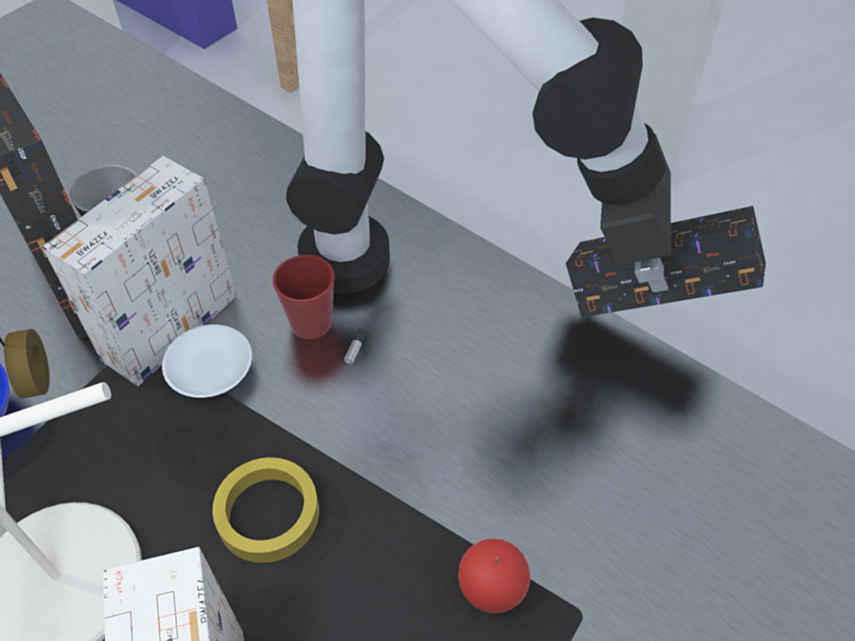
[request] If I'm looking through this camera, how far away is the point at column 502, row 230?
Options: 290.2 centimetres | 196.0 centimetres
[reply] 196.0 centimetres
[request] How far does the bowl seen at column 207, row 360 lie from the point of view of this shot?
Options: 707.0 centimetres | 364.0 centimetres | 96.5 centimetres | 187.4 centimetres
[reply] 96.5 centimetres
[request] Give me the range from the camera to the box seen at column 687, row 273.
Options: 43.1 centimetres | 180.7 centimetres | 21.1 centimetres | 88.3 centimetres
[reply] 88.3 centimetres
